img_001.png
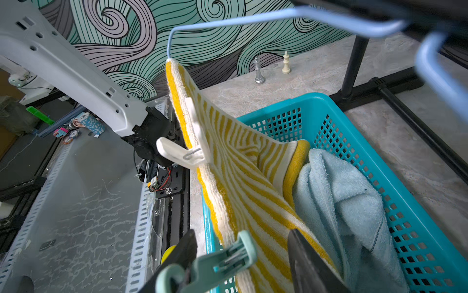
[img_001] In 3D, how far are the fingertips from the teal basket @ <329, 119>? 0.284 m
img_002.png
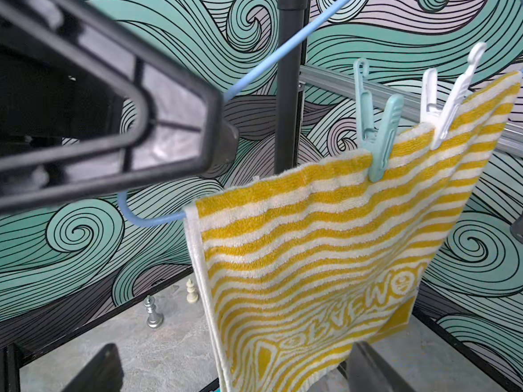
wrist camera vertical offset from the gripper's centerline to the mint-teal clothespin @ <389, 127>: up: 0.033 m
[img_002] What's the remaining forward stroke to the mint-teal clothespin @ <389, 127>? 0.135 m
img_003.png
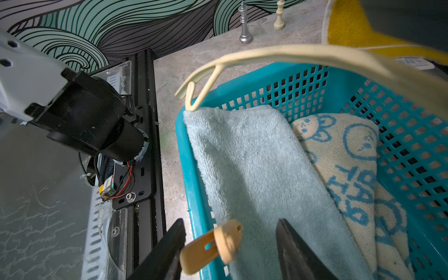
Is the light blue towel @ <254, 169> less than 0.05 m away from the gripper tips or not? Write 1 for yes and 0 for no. 0
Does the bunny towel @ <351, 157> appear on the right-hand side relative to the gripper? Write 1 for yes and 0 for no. 1
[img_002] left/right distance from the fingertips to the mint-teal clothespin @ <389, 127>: right: 0.106 m
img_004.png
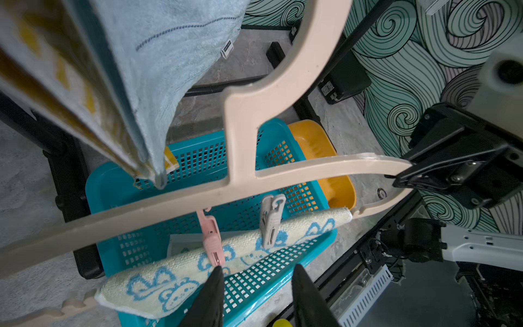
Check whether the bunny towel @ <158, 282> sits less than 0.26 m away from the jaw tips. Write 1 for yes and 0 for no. 1
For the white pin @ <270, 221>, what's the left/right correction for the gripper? right: 0.011 m
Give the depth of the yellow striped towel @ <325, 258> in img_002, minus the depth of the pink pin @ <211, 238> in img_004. 0.054 m
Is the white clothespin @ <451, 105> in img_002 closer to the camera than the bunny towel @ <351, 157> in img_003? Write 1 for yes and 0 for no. 0
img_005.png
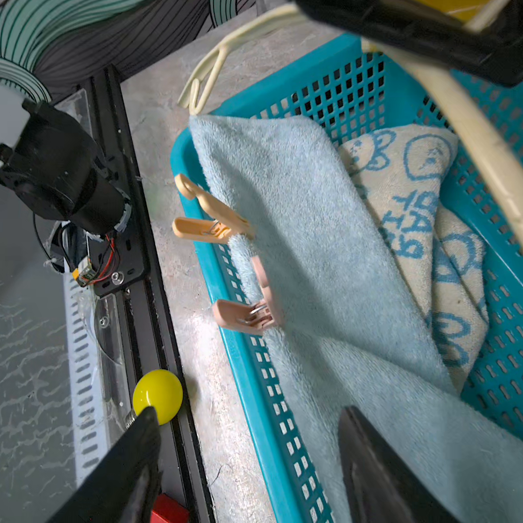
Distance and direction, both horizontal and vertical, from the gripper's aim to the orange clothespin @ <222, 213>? left: 0.013 m, then up: 0.029 m
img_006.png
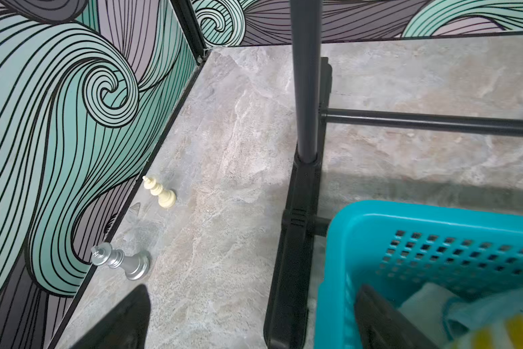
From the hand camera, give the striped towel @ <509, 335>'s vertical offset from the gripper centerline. down: 0.039 m
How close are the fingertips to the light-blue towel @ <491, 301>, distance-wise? 0.194 m
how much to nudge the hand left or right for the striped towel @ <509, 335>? right: 0.134 m
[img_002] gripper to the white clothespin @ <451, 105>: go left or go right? right
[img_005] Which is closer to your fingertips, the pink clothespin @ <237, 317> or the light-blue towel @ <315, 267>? the pink clothespin
